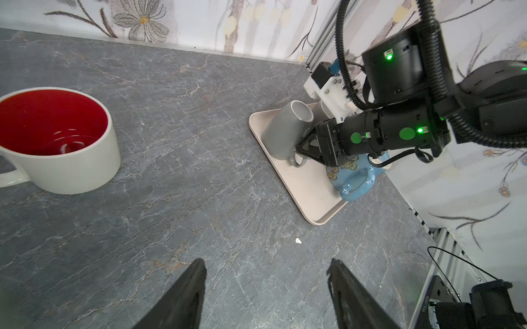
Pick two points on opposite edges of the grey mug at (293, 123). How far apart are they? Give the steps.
True size ≈ 11.8 cm
Opposite edges: (279, 159), (302, 102)
Size in the image = √((302 − 279)² + (159 − 102)²) = 61 px
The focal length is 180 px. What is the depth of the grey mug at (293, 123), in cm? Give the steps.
Distance from the camera = focal length × true size ÷ size in the image = 180 × 11.8 ÷ 61 = 34.8 cm
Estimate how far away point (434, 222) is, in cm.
60.2
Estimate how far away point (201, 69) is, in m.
0.44
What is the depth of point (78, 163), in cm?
18.1
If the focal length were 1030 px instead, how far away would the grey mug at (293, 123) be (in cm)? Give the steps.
Distance from the camera = focal length × true size ÷ size in the image = 1030 × 11.8 ÷ 61 = 199.2 cm
